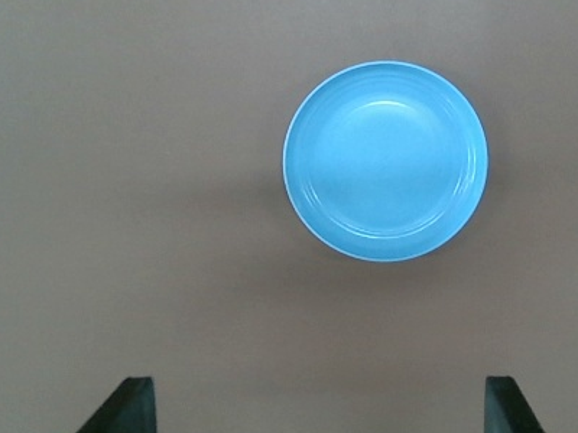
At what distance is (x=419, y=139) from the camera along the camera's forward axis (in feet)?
1.762

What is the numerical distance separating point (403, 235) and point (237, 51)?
244 millimetres

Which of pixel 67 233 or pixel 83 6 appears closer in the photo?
pixel 83 6

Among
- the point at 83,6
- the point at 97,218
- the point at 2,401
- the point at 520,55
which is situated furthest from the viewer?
the point at 2,401

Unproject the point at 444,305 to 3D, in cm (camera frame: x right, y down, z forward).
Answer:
(16.5, 9.4, 58.4)

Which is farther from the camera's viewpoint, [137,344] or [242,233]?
[137,344]

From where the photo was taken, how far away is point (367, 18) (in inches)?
20.36

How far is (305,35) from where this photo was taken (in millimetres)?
528

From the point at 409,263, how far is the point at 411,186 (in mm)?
83

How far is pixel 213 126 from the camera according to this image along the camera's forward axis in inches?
22.16

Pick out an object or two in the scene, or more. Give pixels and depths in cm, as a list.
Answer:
- blue plate (385,159): 54.7 cm

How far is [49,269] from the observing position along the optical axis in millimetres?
624

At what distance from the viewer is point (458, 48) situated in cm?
51.4

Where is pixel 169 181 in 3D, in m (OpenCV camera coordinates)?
(-0.119, -0.037, 0.583)

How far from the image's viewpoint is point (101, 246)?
0.610 m

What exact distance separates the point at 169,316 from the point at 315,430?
20.5cm

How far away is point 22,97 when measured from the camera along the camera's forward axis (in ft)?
1.896

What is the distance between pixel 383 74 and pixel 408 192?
4.72 inches
